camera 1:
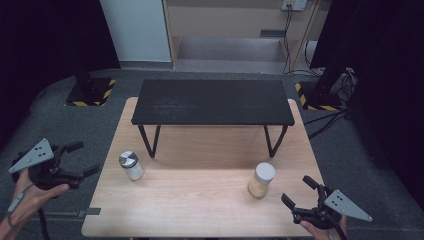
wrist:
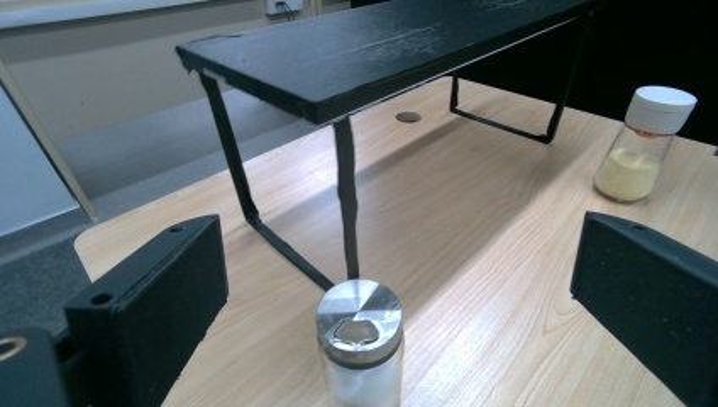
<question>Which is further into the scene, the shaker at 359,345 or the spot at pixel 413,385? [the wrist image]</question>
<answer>spot at pixel 413,385</answer>
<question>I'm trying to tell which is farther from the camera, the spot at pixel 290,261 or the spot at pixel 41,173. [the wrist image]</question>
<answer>spot at pixel 41,173</answer>
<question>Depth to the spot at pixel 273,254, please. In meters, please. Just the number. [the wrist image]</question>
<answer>0.518</answer>
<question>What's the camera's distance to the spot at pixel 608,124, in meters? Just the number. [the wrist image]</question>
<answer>0.810</answer>
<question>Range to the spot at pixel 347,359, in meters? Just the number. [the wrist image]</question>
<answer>0.278</answer>
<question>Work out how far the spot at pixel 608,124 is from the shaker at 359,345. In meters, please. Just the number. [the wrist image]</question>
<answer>0.819</answer>
